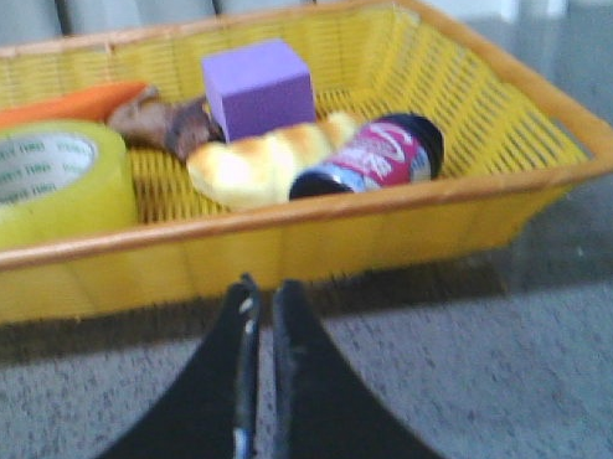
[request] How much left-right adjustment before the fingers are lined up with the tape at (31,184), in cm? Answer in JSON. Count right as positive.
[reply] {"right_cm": -13.5}
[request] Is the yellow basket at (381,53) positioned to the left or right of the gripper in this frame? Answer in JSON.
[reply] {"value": "right"}
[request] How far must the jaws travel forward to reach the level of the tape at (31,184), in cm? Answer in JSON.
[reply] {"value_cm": 24.7}
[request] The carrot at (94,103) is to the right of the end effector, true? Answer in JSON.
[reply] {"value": false}
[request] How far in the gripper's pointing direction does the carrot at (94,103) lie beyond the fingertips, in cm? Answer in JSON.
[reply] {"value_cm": 33.0}
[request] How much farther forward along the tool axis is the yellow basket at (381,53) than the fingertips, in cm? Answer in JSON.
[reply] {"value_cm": 37.3}
